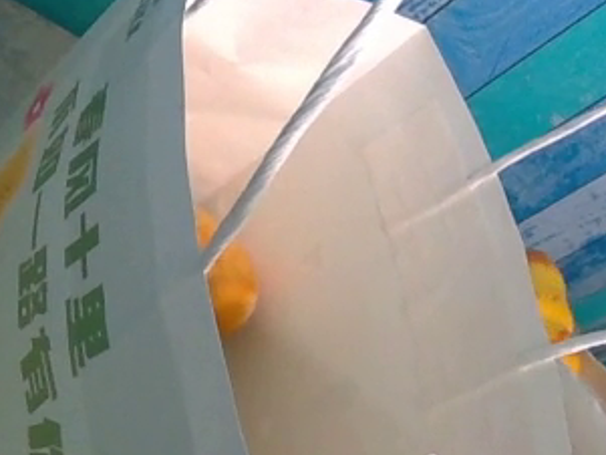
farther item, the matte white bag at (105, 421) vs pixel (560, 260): Pixel (560, 260)
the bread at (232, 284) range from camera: 343 mm
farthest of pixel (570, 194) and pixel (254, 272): Pixel (570, 194)
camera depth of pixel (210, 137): 358 mm
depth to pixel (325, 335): 321 mm
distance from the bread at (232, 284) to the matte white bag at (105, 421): 160 mm
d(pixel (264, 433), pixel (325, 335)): 46 mm
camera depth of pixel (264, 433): 323 mm
